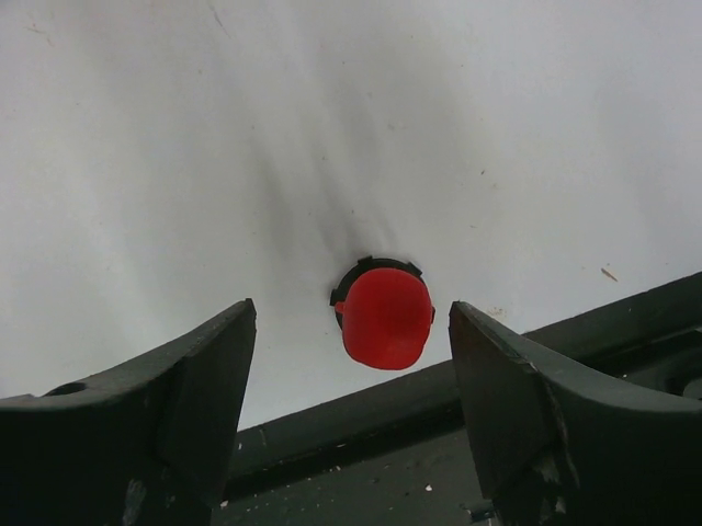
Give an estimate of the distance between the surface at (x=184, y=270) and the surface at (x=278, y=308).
About 59 millimetres, straight-line.
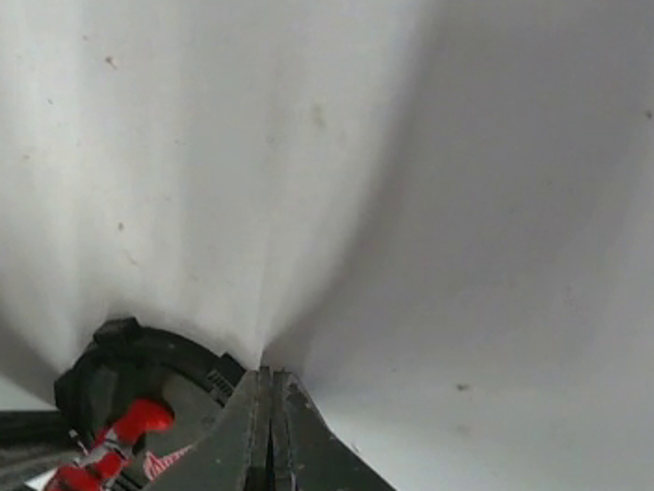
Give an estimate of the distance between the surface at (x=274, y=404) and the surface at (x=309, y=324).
About 24 millimetres, straight-line.
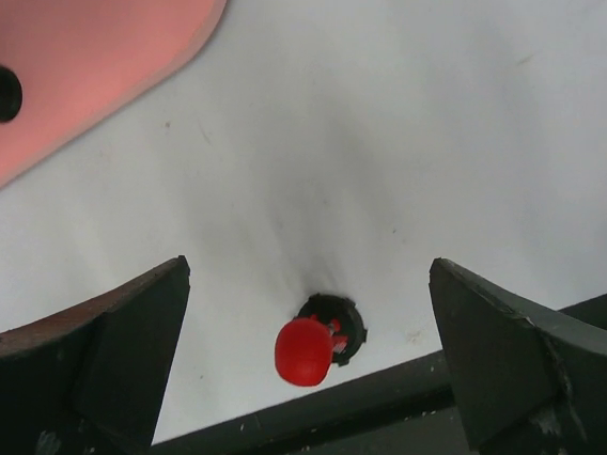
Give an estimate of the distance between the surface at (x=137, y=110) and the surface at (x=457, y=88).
About 252 millimetres, straight-line.
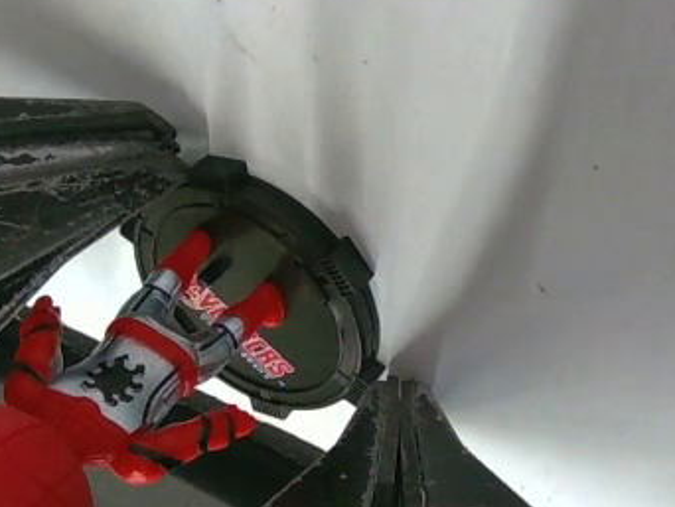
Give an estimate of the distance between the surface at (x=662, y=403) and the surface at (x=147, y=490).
About 170 millimetres, straight-line.
